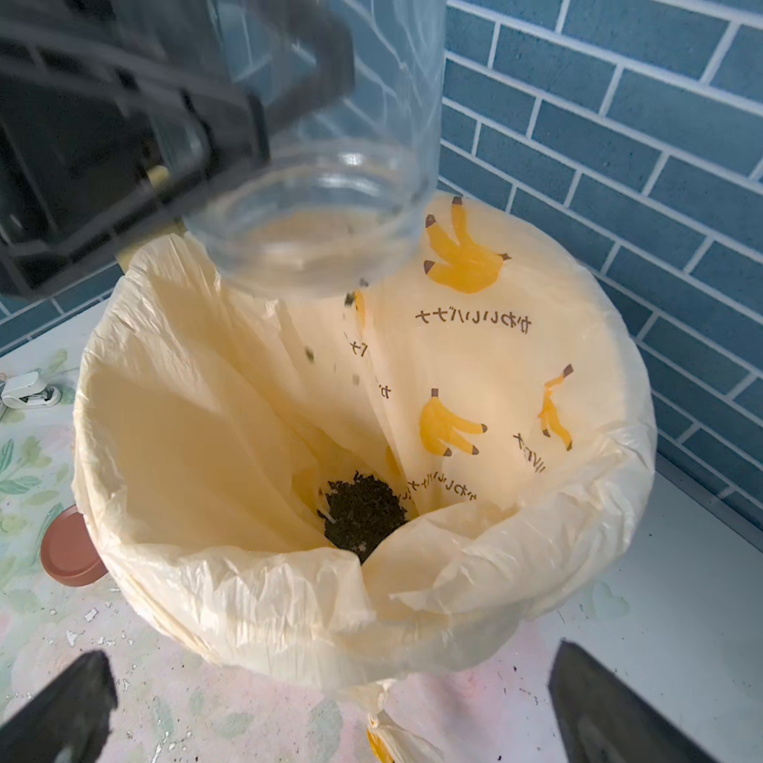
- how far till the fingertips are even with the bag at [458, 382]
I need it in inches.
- 9.8 inches
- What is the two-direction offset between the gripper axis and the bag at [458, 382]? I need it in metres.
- right by 0.104 metres / down by 0.044 metres
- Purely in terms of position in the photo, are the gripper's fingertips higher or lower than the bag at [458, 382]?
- lower
